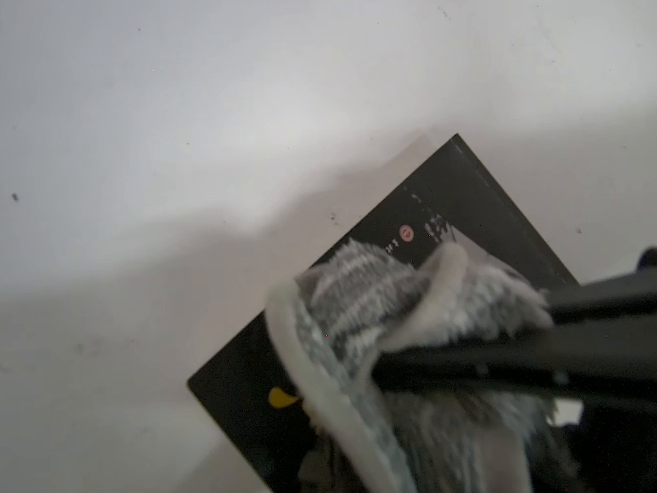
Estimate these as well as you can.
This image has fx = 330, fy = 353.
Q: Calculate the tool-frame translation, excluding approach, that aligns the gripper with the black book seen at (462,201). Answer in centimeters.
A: 5.7 cm right, 4.5 cm up
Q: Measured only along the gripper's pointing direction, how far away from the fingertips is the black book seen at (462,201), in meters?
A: 0.076 m
